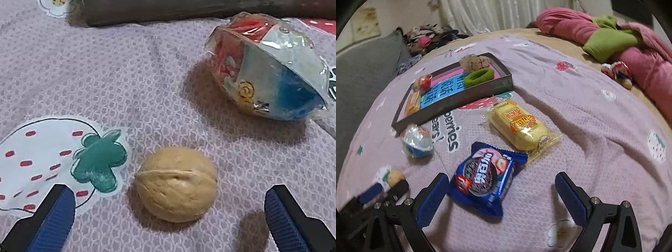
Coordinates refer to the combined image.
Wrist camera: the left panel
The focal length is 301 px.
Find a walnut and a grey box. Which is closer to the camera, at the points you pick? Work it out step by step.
Walnut: pixel (176, 190), depth ≈ 11.7 cm
Grey box: pixel (226, 5), depth ≈ 22.2 cm
Compare the depths: 11.7 < 22.2
Answer: walnut
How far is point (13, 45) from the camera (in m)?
0.184
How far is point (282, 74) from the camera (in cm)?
13.1
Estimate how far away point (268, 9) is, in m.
0.229
